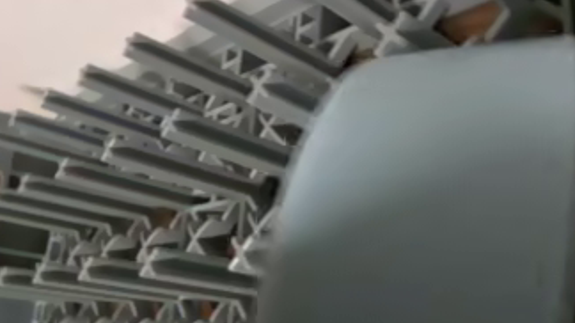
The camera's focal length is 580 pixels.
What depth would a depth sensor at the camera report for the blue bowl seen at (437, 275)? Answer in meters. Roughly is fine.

The camera is 0.08 m from the blue bowl seen at (437, 275).

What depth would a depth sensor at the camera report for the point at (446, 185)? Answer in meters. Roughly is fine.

The camera is 0.08 m from the point at (446, 185).

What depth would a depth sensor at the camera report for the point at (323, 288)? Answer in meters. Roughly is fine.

The camera is 0.08 m from the point at (323, 288).

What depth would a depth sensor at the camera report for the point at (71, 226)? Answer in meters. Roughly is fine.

The camera is 0.44 m from the point at (71, 226).

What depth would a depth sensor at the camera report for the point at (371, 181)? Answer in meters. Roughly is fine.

The camera is 0.09 m from the point at (371, 181).

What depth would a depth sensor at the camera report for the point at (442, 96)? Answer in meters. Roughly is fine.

The camera is 0.09 m from the point at (442, 96).

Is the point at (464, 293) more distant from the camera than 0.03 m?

yes

